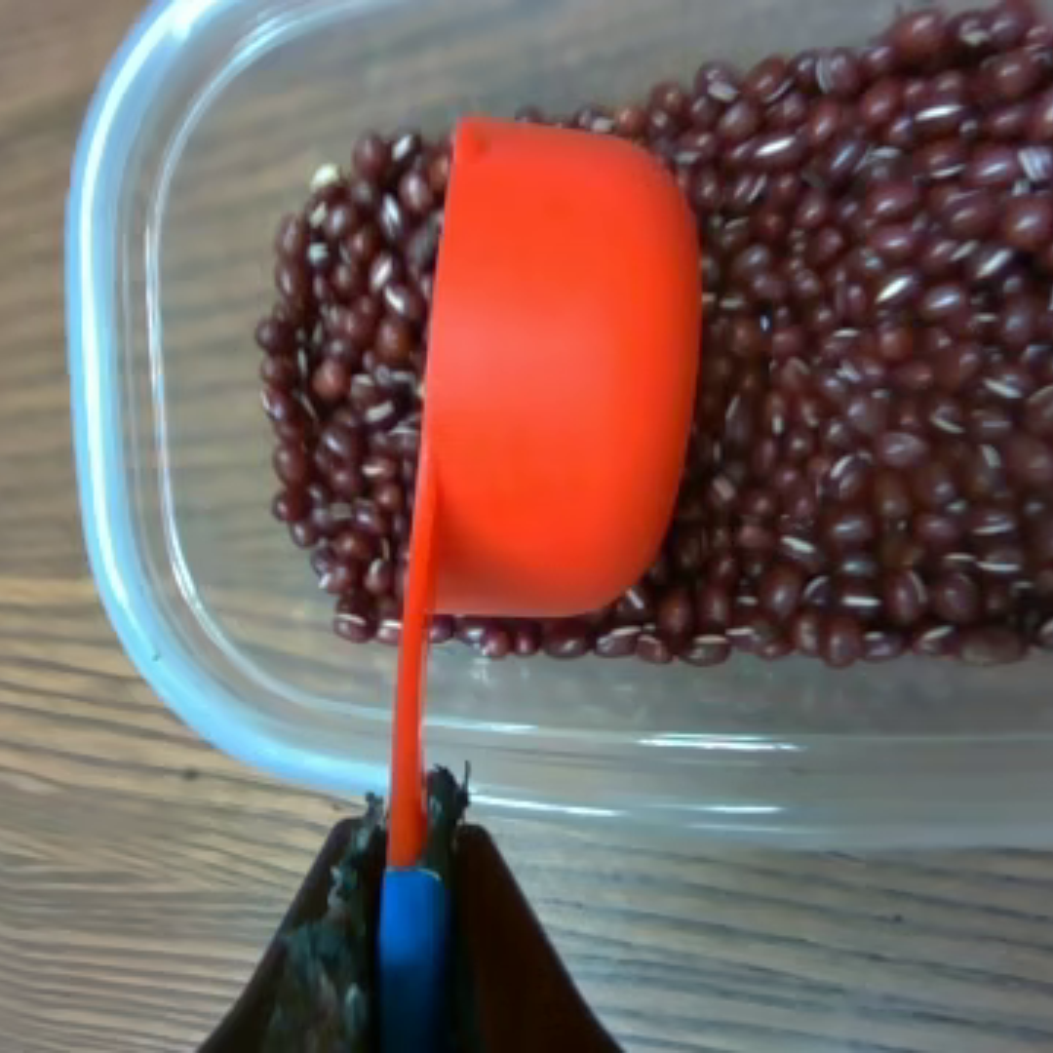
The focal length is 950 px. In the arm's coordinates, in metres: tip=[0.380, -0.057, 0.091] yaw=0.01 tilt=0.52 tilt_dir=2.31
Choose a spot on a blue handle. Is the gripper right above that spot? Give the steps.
Blue handle: pixel (416, 896)
Going straight down, the gripper lands at: (618, 679)
Gap right in the image ≈ 0.007 m (measured parallel to the ground, though from here the point appears left of the landing spot)
Gap up in the image ≈ 0.008 m (measured parallel to the ground, though from here the point appears below the landing spot)
Image right, in the arm's axes = (cos(yaw), sin(yaw)) = (cos(0.01), sin(0.01)) = (1.000, 0.010)
Image up, in the arm's axes = (-sin(yaw), cos(yaw)) = (-0.010, 1.000)
Move = gap right × image right + gap up × image up = 0.007 × (1.000, 0.010) + 0.008 × (-0.010, 1.000) = (0.007, 0.008) m
Target = tip + move = (0.380, -0.057) + (0.007, 0.008) = (0.387, -0.049) m
Distance to move = √(0.007² + 0.008²) = 0.011 m
Lined up (within 0.02 m)? 0.011 < 0.02, so yes
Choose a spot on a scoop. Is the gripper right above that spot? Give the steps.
Scoop: pixel (565, 288)
Going straight down, the gripper lands at: (618, 679)
Gap right in the image ≈ 0.011 m (measured parallel to the ground, though from here the point appears left of the landing spot)
Gap up in the image ≈ 0.059 m
Image right, in the arm's axes = (cos(yaw), sin(yaw)) = (cos(0.01), sin(0.01)) = (1.000, 0.010)
Image up, in the arm's axes = (-sin(yaw), cos(yaw)) = (-0.010, 1.000)
Move = gap right × image right + gap up × image up = 0.011 × (1.000, 0.010) + 0.059 × (-0.010, 1.000) = (0.010, 0.059) m
Target = tip + move = (0.380, -0.057) + (0.010, 0.059) = (0.390, 0.002) m
Distance to move = √(0.010² + 0.059²) = 0.060 m
Lined up (within 0.02 m)? 0.060 ≥ 0.02, so no
